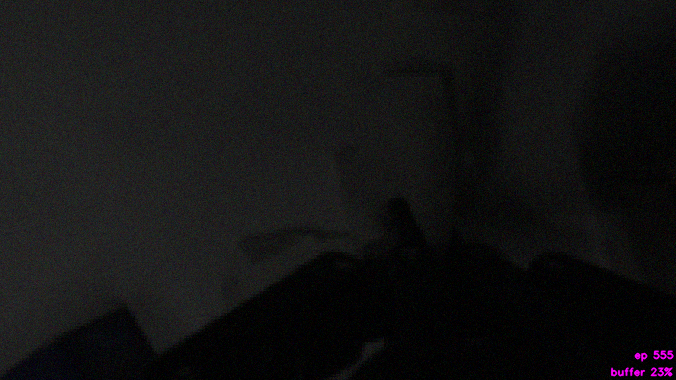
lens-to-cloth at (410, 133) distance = 15.9cm.
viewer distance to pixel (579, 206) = 17.0cm.
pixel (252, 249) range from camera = 19.3cm.
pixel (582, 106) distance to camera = 16.8cm.
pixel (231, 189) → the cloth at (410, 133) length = 7.9cm.
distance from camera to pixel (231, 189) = 19.5cm.
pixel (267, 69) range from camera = 19.0cm.
